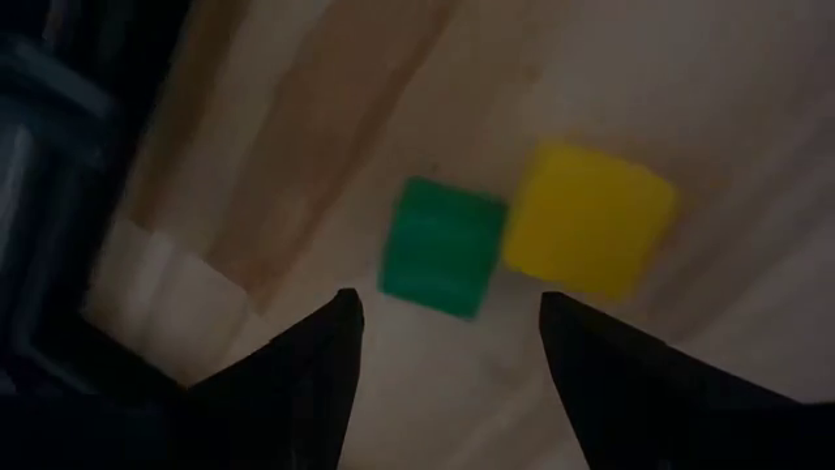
From the end effector fingertips to the yellow block at pixel (x=589, y=218) it is 4.0 centimeters.
The approach-axis offset between the TCP and the green block at pixel (x=441, y=246) is 0.7 centimeters.
Centering the tool tip on the green block at pixel (x=441, y=246) calls for a sideways translation of 0.5 centimeters left.
